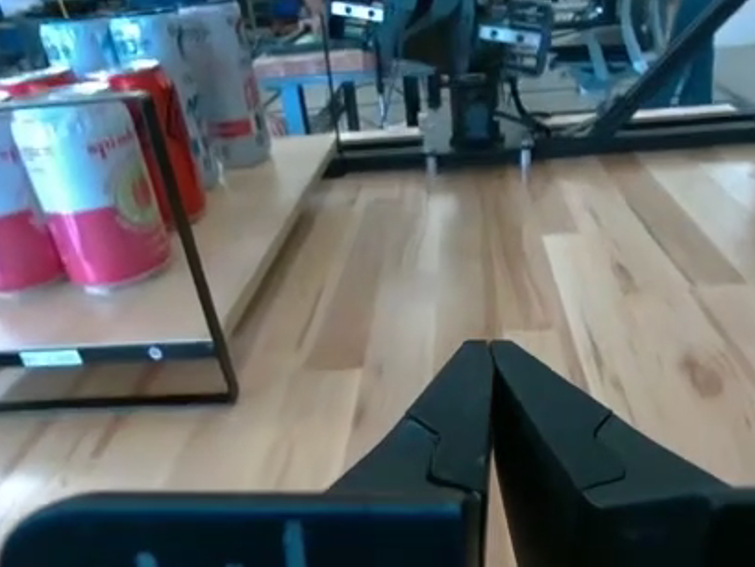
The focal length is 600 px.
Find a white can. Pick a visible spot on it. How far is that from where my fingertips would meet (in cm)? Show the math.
Where the fingertips would meet: at (492, 369), depth ≈ 11.0 cm
White can: at (217, 49), depth ≈ 55.9 cm
Ahead = object depth - fingertip depth = 55.9 - 11.0 = 44.9 cm
Right of the fingertips ≈ -21.6 cm
Down from the fingertips ≈ -22.0 cm
Straight-line distance = √(ahead² + right² + down²) = √(44.9² + (-21.6)² + (-22.0)²) = 54.5 cm
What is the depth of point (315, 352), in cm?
38.7
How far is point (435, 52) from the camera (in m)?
0.433
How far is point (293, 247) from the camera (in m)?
0.533
